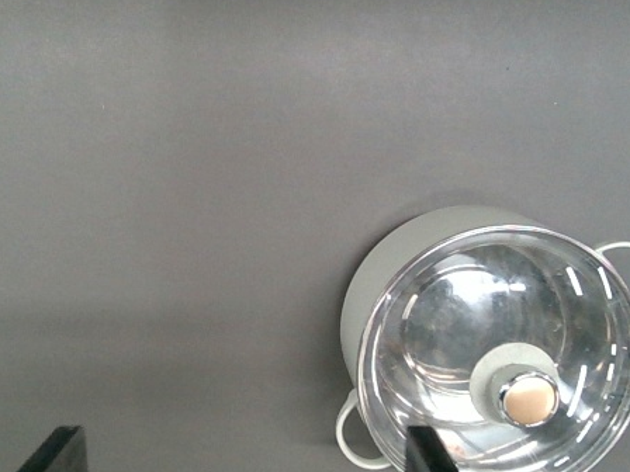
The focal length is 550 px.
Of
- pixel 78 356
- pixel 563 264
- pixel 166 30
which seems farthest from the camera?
pixel 78 356

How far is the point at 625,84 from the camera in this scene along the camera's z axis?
566mm

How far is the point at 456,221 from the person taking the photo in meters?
0.491

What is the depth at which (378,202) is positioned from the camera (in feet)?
1.869

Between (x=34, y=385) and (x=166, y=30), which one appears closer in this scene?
(x=166, y=30)

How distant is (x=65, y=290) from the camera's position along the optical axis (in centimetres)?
56.2

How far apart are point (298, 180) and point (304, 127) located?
0.054 m

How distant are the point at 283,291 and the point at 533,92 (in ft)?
1.057

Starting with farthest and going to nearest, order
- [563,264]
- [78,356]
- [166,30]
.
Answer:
[78,356] > [166,30] > [563,264]

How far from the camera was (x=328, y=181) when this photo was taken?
1.847 feet

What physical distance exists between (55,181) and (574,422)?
0.550 meters

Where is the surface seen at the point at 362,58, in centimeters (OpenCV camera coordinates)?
(4.5, -17.5, 54.6)

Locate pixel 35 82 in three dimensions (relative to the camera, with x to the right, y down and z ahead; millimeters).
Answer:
(-280, -155, 528)

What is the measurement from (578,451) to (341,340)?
240 millimetres

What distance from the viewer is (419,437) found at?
0.141 m

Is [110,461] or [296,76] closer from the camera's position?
[296,76]

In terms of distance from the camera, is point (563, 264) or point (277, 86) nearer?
point (563, 264)

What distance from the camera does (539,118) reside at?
22.29 inches

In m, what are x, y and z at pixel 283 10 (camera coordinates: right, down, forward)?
(-0.031, -0.220, 0.534)

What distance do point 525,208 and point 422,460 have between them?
495 millimetres

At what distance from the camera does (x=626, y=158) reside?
577mm

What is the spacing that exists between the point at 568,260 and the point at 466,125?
168mm

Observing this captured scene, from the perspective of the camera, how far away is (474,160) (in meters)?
0.569
